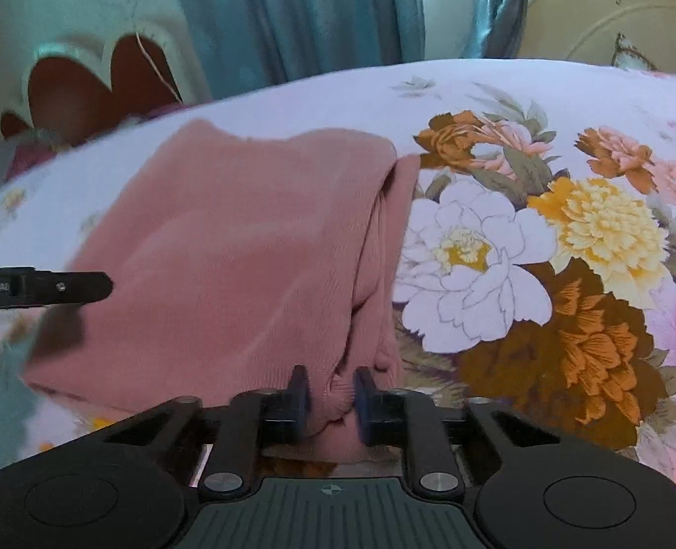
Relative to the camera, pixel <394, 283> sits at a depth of 22.4cm.
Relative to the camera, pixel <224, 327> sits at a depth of 16.9cm.
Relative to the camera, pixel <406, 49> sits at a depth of 107.1cm.
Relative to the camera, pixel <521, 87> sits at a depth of 37.6cm.
